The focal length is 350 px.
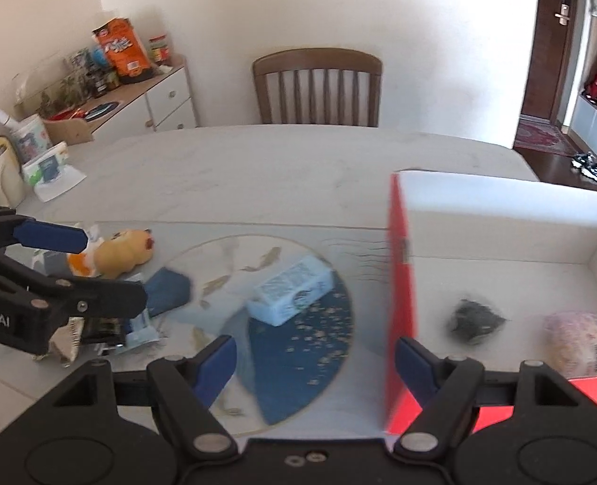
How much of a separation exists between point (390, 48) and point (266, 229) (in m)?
0.99

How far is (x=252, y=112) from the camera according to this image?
1.33m

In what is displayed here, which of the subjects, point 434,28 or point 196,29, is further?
point 196,29

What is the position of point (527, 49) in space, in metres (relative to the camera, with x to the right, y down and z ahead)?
(0.809, -0.716, 0.928)

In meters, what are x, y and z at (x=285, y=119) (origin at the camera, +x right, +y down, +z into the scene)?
(-0.052, -0.473, 1.290)

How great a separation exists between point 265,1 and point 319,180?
0.92m

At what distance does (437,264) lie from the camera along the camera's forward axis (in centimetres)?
36.9

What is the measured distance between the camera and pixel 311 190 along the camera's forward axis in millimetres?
499

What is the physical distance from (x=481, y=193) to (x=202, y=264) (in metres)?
0.32

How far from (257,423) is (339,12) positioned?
1.22 metres

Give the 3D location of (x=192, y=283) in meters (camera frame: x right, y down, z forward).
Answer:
(-0.121, 0.046, 0.386)

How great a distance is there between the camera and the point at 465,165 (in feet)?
1.73

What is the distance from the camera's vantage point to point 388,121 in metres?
1.26

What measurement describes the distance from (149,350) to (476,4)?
51.75 inches

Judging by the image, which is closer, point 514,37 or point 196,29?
point 514,37

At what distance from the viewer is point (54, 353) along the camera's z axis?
31.9 centimetres

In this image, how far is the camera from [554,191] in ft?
0.96

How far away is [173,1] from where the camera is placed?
3.378 feet

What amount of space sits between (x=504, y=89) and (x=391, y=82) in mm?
440

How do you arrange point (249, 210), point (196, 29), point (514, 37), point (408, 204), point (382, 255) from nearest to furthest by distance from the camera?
point (408, 204) → point (382, 255) → point (249, 210) → point (514, 37) → point (196, 29)

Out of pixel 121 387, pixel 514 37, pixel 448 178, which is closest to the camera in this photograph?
pixel 121 387

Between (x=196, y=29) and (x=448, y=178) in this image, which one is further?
(x=196, y=29)

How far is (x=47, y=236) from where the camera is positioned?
0.20m
